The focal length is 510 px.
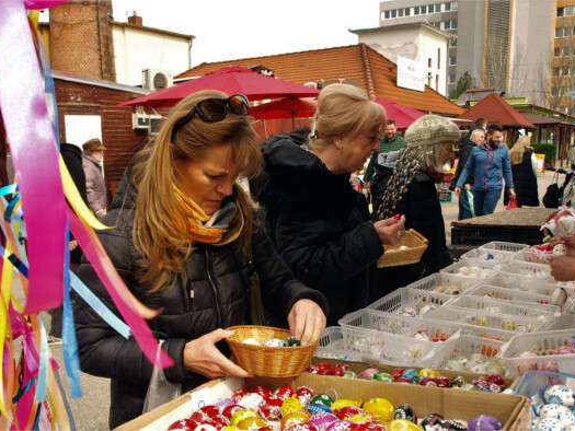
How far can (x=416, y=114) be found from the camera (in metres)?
9.06

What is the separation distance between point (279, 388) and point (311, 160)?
1.07 metres

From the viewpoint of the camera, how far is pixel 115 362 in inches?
57.7

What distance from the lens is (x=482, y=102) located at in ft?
54.5

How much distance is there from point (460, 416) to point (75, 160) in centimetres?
377

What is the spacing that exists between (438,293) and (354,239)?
0.78 m

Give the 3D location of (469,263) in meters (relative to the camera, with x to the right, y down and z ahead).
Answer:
(1.26, 0.33, 3.62)

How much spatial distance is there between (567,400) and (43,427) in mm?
1422

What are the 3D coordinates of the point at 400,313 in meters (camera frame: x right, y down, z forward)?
(0.56, 0.49, 2.58)

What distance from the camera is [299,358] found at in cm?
156

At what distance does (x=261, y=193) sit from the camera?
7.78ft

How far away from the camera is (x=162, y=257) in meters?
1.52

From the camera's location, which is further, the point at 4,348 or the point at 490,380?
the point at 490,380

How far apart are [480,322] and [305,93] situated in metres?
4.90

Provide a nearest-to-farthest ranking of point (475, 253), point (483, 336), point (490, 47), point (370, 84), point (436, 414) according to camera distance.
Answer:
point (436, 414), point (483, 336), point (475, 253), point (370, 84), point (490, 47)

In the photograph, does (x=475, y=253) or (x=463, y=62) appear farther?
(x=463, y=62)

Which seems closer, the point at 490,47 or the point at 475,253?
the point at 475,253

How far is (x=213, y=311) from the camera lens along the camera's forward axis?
5.27ft

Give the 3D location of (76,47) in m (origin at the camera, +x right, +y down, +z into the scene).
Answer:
(-7.76, -6.18, 18.21)

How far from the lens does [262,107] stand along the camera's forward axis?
8.48m

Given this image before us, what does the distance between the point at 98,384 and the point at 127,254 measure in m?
2.79

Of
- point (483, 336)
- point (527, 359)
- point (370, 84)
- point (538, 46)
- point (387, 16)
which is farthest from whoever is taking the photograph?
point (387, 16)

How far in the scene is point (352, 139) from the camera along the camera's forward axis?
2.38 metres
